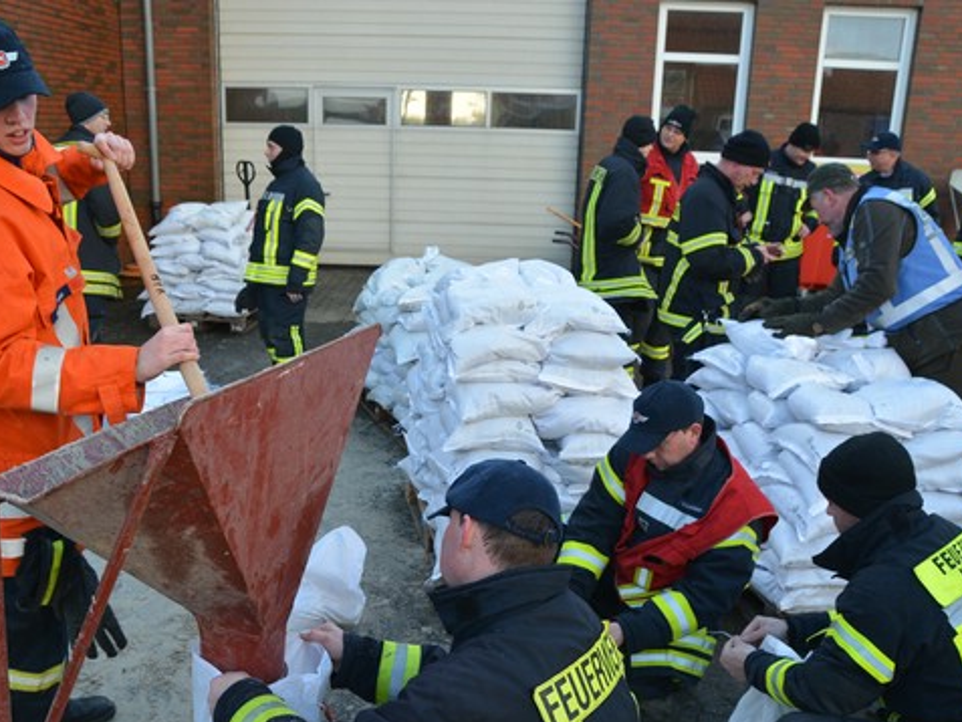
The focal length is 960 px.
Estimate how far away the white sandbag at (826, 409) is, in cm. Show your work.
Edges: (786, 401), (877, 427)
Physical size ~ 39.7 cm
Apparent size = sqrt((877 - 786)**2 + (427 - 401)**2) = 95 px
Depth = focal length * physical size / apparent size = 960 * 39.7 / 95 = 401.2 cm
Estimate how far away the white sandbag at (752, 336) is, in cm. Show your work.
Edges: (723, 322), (789, 357)
Physical size ~ 36.7 cm
Apparent size = sqrt((789 - 723)**2 + (357 - 322)**2) = 75 px
Depth = focal length * physical size / apparent size = 960 * 36.7 / 75 = 469.8 cm
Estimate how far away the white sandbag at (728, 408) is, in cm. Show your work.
Edges: (699, 390), (750, 420)
Physical size ~ 29.4 cm
Apparent size = sqrt((750 - 699)**2 + (420 - 390)**2) = 59 px
Depth = focal length * physical size / apparent size = 960 * 29.4 / 59 = 478.4 cm
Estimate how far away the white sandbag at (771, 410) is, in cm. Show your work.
Edges: (751, 417), (792, 417)
Physical size ~ 18.8 cm
Apparent size = 792 - 751 = 41 px
Depth = focal length * physical size / apparent size = 960 * 18.8 / 41 = 440.2 cm
